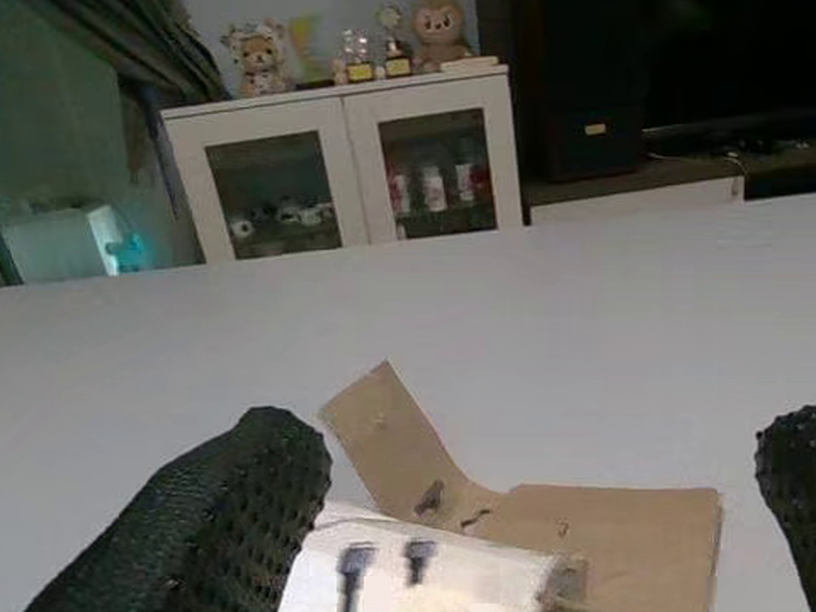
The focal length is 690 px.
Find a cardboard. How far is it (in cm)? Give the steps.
Location: (641, 548)
Edge pixels: (333, 432), (713, 581)
Apparent size = sqrt((713 - 333)**2 + (581 - 432)**2) = 408 px
True size ~ 13.2 cm
Distance = focal length * true size / apparent size = 690 * 13.2 / 408 = 22.3 cm
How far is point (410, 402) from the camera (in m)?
0.269
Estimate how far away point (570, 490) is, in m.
0.264
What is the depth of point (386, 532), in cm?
17.3
